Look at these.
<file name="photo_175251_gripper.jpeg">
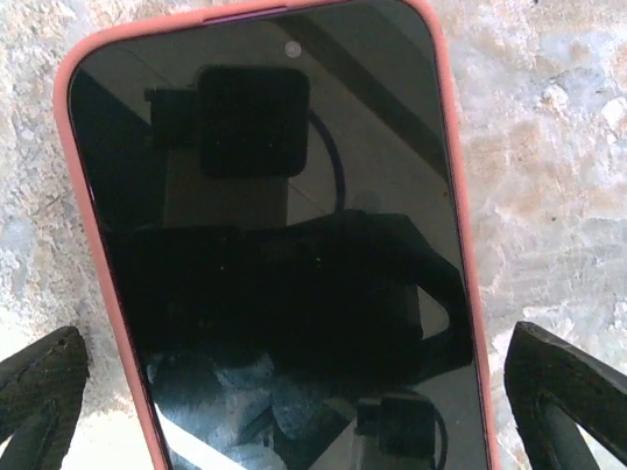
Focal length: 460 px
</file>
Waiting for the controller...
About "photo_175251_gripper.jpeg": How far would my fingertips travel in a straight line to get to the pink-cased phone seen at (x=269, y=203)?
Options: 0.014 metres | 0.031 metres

0.031 metres

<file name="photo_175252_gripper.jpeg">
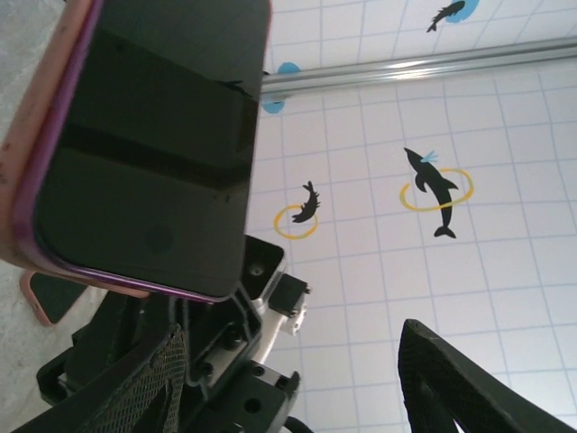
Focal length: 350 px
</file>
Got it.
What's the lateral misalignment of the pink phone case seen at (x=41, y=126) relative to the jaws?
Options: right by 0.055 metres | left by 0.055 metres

left by 0.055 metres

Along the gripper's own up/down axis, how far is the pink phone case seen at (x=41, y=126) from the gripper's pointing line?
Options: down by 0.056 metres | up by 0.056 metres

up by 0.056 metres

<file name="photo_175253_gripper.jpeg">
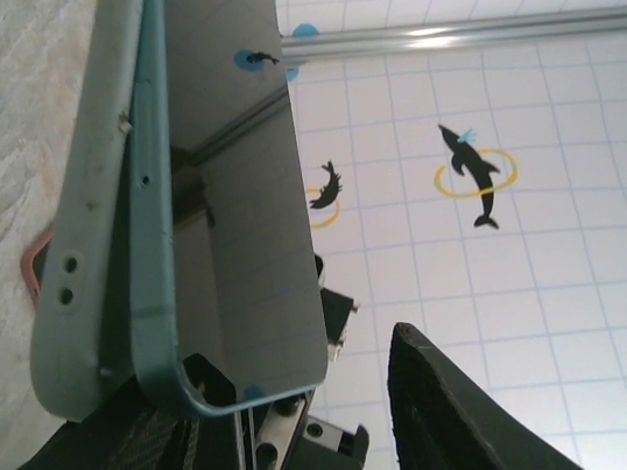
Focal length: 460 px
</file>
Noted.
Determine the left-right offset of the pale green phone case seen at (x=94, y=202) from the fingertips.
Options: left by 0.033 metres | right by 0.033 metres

left by 0.033 metres

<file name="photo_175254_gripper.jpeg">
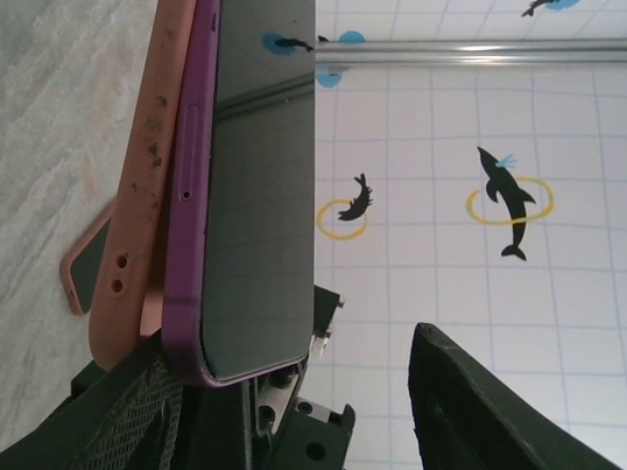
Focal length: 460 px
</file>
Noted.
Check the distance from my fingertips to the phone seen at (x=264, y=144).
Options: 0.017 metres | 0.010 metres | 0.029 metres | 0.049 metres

0.049 metres

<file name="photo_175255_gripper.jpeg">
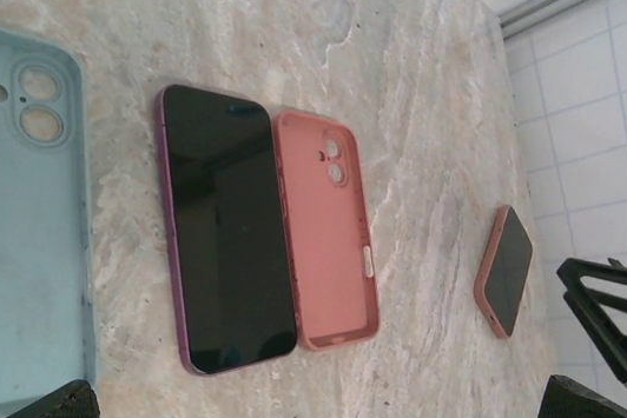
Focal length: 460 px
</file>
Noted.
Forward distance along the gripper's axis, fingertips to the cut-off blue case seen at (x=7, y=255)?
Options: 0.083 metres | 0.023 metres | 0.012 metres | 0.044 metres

0.083 metres

